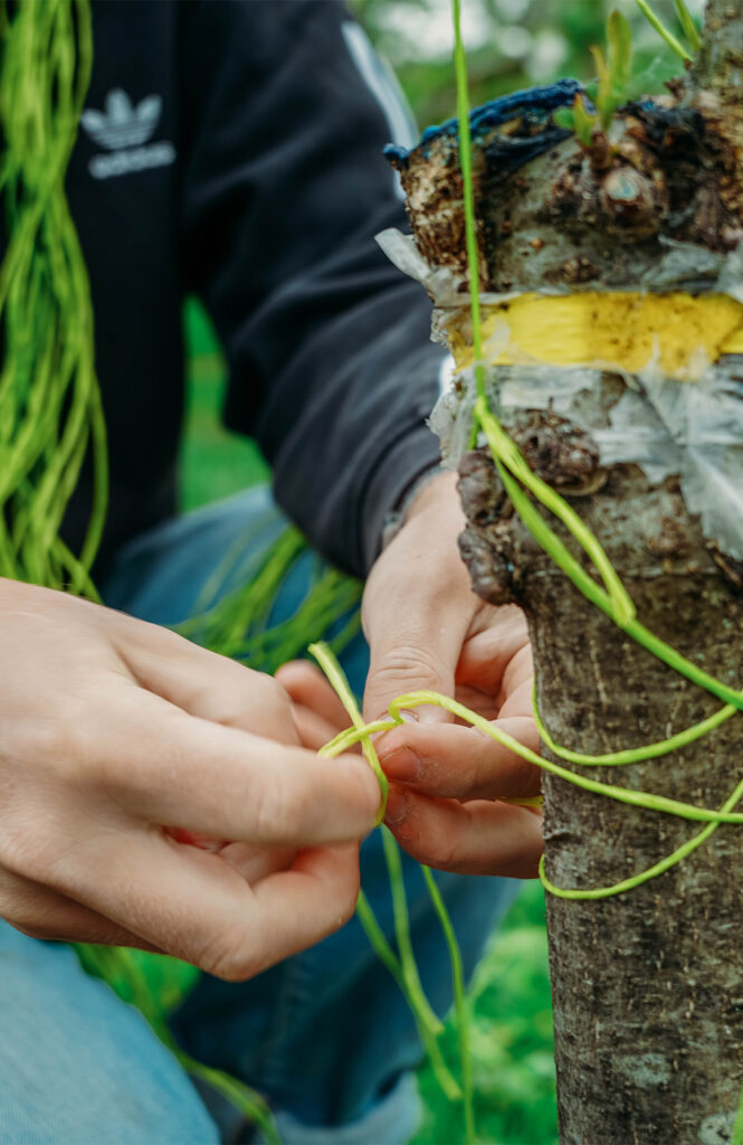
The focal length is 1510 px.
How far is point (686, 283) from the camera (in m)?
0.484
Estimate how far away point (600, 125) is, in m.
0.473
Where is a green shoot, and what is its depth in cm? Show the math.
Pixel: (613, 67)
Opposite edges: (605, 131), (619, 11)
Span in pixels = √((619 - 605)² + (131 - 11)²) = 121 px
Physical span ≈ 3.7 cm
Depth = focal length × physical span / span in pixels = 1510 × 3.7 / 121 = 46.2 cm
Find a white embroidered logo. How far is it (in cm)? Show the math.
Pixel: (126, 135)
Opposite edges: (110, 92), (139, 170)
Span in pixels = √((139 - 110)² + (170 - 92)²) = 83 px
Physical span ≈ 5.2 cm
Depth = focal length × physical span / span in pixels = 1510 × 5.2 / 83 = 94.6 cm
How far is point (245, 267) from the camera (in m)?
0.971
